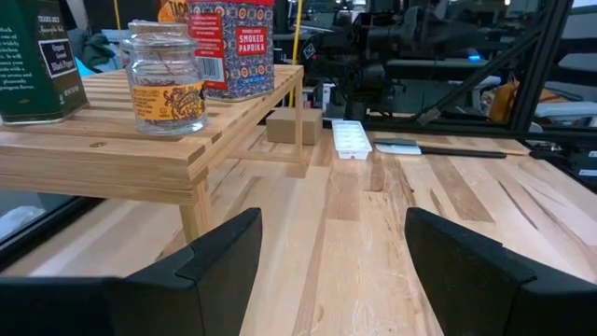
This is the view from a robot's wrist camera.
How far off is pixel x=582, y=250 from whoever took this picture?
13.5 in
whats closer to the camera pixel x=203, y=231 or pixel x=357, y=265
Pixel x=203, y=231
what is distance between pixel x=203, y=231 and pixel x=17, y=47
5.8 in
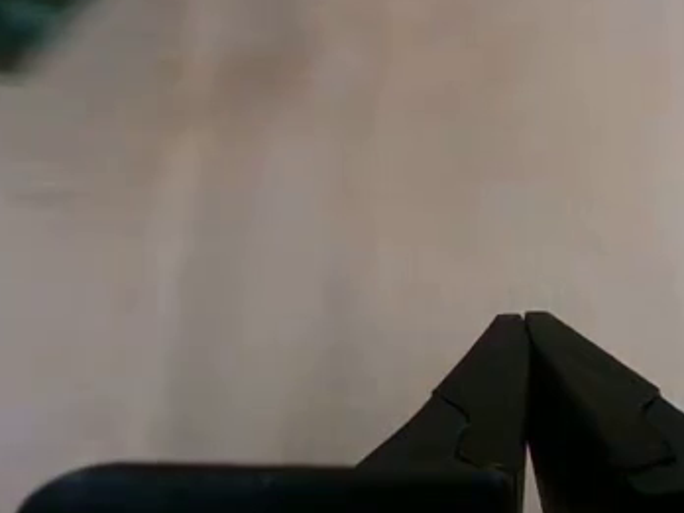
How far off is pixel x=596, y=417 from whoever took this picture?
2.5 in
whats closer to the camera pixel x=213, y=207 or pixel x=572, y=350
Pixel x=572, y=350
what is distance between pixel x=572, y=350 and pixel x=407, y=34
4.0 in
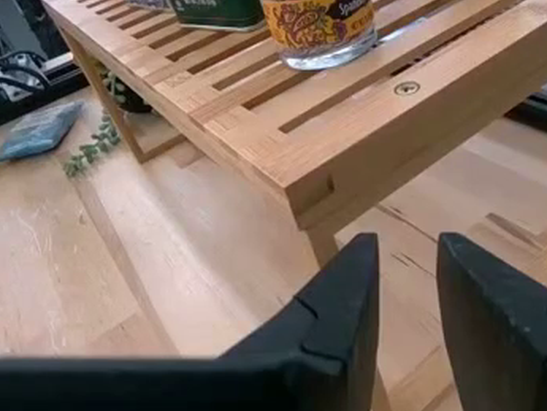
How far off is pixel x=235, y=45 from whoever took this picture?
9.3 in
whats closer to the camera pixel x=164, y=111 or pixel x=473, y=283
Pixel x=473, y=283
what is distance between pixel x=465, y=218 and pixel x=368, y=327
11.2 in
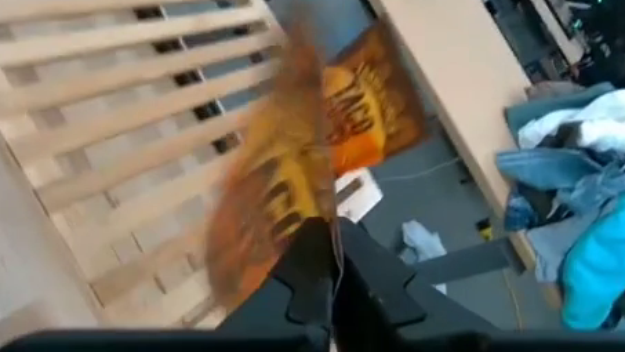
How far off is pixel x=370, y=338 from whoever took this picture?
2.9 in
whats closer to the camera pixel x=101, y=204 or pixel x=224, y=6
Pixel x=101, y=204
what is distance between pixel x=622, y=260 and pixel x=90, y=285
43.3 in
